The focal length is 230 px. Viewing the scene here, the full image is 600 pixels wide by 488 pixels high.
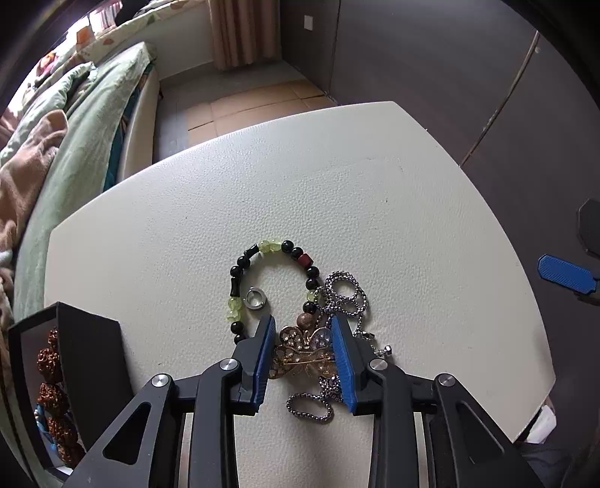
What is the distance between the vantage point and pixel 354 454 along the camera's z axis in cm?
9.6

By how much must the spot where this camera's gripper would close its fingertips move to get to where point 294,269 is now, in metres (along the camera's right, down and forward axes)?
(-0.004, -0.030, 0.008)

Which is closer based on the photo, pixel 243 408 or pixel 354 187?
pixel 243 408

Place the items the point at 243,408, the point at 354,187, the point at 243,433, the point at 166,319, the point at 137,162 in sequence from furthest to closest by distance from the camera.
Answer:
1. the point at 137,162
2. the point at 354,187
3. the point at 166,319
4. the point at 243,433
5. the point at 243,408

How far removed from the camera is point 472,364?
0.113 m

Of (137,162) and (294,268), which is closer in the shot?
(294,268)

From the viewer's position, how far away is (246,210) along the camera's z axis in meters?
0.152

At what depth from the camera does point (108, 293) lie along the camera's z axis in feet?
0.416

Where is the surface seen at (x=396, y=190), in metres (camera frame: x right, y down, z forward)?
(0.073, -0.054, 0.160)

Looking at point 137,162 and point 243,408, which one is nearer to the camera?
point 243,408

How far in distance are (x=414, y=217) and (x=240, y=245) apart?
0.122 metres

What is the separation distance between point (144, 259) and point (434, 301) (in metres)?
0.199

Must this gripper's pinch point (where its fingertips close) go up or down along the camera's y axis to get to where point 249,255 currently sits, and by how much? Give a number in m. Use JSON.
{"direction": "up", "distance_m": 0.038}

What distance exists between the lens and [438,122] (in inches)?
18.19

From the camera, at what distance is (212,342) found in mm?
121

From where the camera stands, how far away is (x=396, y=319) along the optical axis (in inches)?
4.99

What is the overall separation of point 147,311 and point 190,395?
89mm

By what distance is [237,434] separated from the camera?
100mm

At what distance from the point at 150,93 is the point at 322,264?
3.915ft

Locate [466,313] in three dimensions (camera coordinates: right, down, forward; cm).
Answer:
(11.2, 3.6, 12.6)

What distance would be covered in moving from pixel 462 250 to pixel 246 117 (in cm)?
99.7

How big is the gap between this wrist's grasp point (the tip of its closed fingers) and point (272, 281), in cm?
2.9

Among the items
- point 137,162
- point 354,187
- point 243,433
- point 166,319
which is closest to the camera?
point 243,433

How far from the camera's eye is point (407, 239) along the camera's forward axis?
145 millimetres

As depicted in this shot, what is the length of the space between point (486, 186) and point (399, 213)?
0.484m

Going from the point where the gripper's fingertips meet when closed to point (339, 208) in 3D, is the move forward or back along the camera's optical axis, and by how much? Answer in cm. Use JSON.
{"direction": "forward", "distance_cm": 2.3}

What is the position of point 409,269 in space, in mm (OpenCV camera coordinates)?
(69, 5, 138)
